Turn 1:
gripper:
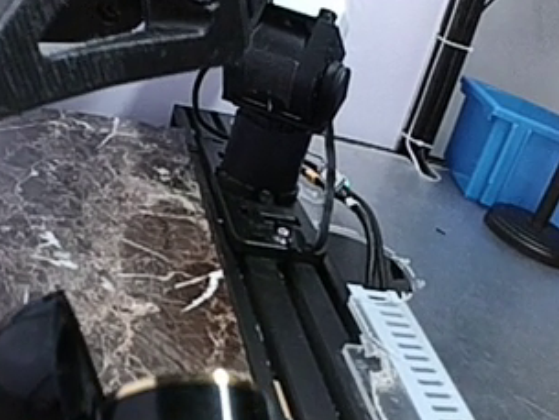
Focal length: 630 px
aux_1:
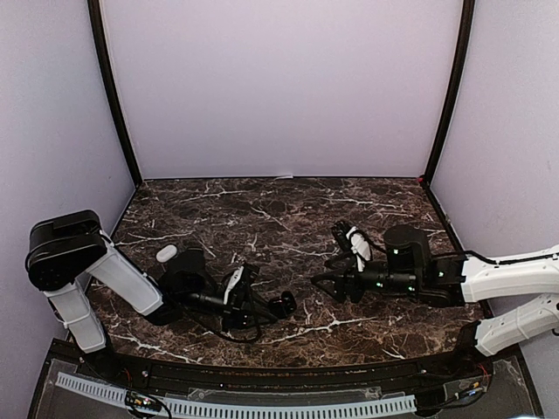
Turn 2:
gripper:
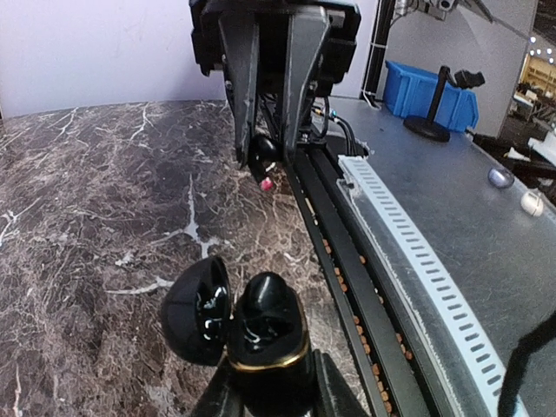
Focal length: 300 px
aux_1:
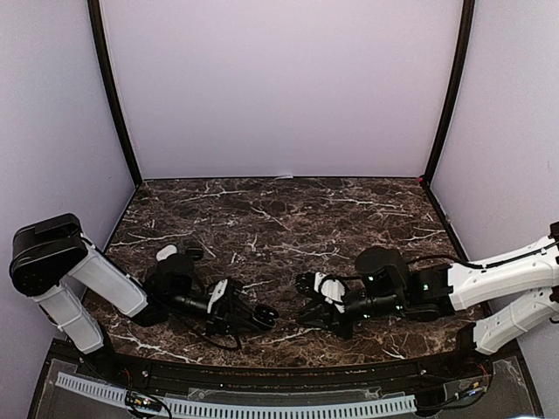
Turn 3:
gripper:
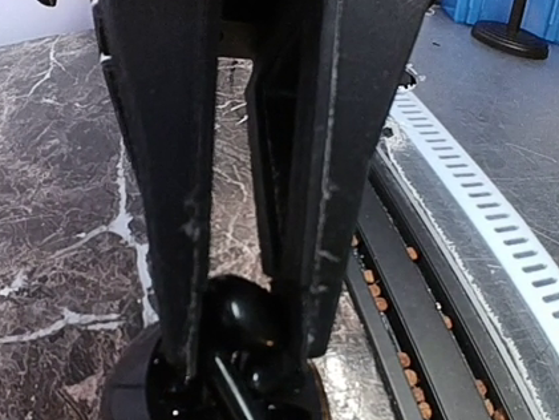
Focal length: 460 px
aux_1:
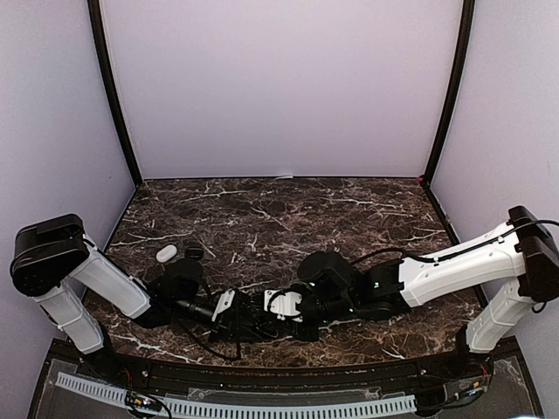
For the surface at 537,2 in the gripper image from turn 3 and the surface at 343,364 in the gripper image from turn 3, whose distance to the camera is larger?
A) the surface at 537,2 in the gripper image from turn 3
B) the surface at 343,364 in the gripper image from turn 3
A
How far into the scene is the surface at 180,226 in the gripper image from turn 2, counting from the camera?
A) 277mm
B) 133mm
A
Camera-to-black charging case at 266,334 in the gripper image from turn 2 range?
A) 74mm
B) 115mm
A
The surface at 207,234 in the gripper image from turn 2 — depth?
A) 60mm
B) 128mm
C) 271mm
C
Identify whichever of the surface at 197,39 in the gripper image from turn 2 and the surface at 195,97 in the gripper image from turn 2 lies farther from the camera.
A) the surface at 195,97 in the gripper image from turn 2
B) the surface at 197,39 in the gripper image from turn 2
A
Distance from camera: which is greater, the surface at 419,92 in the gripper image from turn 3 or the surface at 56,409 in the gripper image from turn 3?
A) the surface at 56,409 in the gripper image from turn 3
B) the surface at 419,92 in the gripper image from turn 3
B
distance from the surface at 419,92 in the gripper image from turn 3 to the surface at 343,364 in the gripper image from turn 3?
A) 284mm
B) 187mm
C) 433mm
A
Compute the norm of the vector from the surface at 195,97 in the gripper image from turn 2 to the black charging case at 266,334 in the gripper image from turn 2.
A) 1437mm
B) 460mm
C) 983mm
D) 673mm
D
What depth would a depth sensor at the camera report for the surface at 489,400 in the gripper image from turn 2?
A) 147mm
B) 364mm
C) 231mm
A
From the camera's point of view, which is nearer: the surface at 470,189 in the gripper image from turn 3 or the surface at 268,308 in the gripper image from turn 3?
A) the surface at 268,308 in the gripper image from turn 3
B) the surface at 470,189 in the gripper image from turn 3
A
